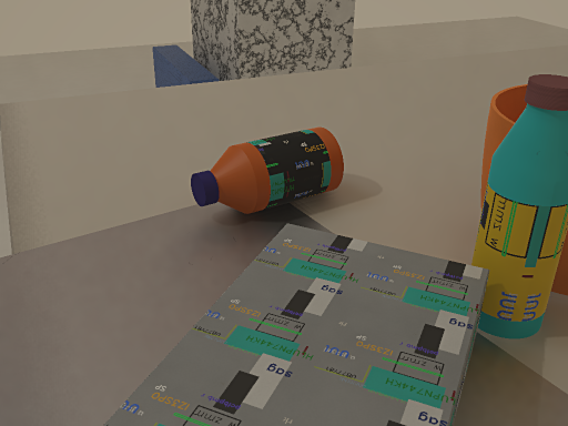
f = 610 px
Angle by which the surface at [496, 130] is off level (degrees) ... 89
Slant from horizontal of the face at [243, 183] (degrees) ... 74
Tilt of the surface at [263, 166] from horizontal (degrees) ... 51
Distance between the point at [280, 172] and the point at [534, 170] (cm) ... 23.5
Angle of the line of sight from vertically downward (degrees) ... 62
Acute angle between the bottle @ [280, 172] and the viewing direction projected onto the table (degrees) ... 57
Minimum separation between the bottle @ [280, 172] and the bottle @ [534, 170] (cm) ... 17.6
